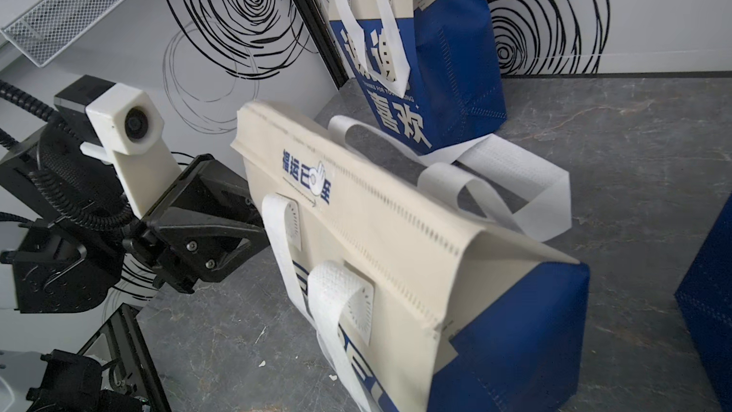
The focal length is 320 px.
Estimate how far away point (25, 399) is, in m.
0.35
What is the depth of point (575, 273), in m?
0.15
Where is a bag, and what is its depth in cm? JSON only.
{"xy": [411, 23], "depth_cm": 34.3}
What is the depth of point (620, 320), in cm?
28.5
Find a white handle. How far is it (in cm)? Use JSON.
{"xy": [395, 85], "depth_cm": 42.0}
